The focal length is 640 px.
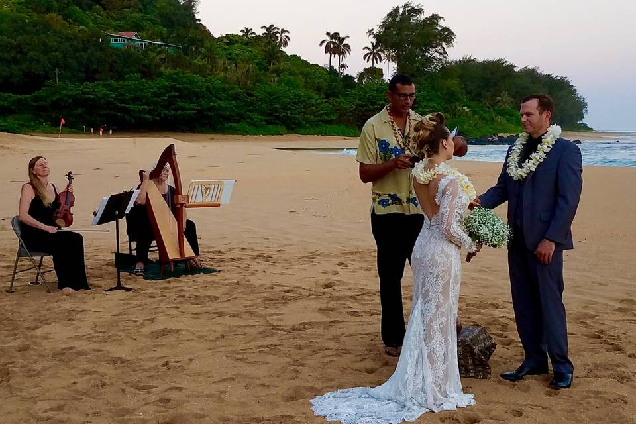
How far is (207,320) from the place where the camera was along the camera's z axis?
5844 mm

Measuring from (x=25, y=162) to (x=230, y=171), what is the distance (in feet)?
23.2

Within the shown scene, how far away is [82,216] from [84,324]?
6913mm

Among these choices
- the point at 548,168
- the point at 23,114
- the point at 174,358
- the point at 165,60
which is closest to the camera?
the point at 548,168

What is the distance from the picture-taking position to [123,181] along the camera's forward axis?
17.6 meters

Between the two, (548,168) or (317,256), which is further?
(317,256)

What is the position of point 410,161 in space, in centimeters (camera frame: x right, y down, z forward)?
(61, -34, 424)

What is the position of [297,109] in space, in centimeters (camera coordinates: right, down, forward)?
(-186, -913, 5697)

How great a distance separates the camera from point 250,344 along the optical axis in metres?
5.15

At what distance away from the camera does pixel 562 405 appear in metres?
3.79

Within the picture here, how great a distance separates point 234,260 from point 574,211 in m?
5.41

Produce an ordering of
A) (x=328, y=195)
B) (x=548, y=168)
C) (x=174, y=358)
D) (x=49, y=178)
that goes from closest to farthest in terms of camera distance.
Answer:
(x=548, y=168) < (x=174, y=358) < (x=328, y=195) < (x=49, y=178)

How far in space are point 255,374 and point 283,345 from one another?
66cm

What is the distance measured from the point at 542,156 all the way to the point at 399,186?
99cm

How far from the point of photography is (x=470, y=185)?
3836mm

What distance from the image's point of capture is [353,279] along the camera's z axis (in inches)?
291

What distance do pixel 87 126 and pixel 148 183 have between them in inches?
1658

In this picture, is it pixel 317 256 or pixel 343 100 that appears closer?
pixel 317 256

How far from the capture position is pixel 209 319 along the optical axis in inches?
231

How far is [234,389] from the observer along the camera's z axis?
13.8ft

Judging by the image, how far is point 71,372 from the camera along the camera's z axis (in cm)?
457

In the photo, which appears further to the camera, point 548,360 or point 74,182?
point 74,182

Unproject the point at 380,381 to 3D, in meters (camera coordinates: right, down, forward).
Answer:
(0.42, 1.14, 4.30)
